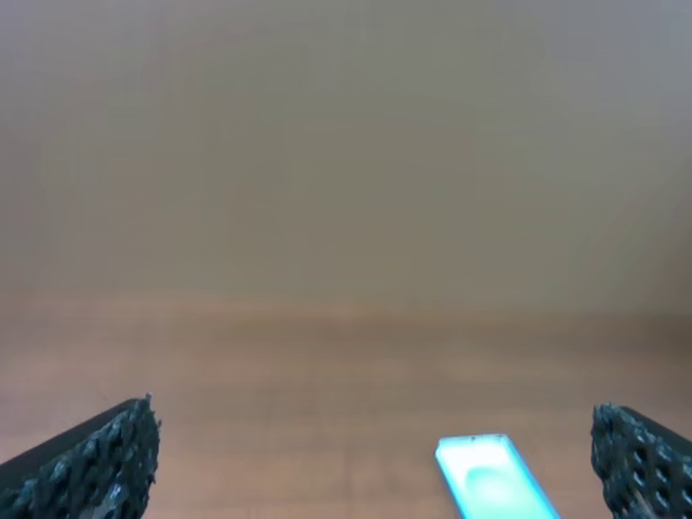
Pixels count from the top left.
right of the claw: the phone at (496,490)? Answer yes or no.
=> yes
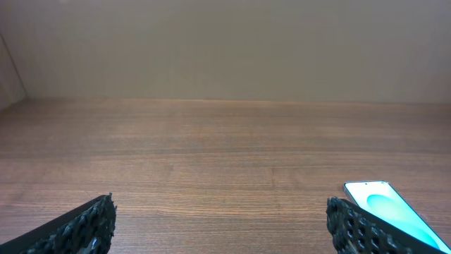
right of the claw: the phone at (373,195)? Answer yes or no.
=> yes
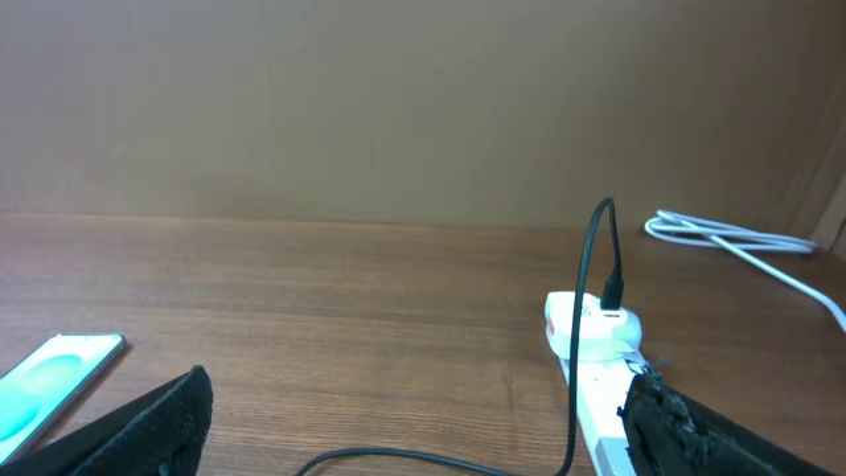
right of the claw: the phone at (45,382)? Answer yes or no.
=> no
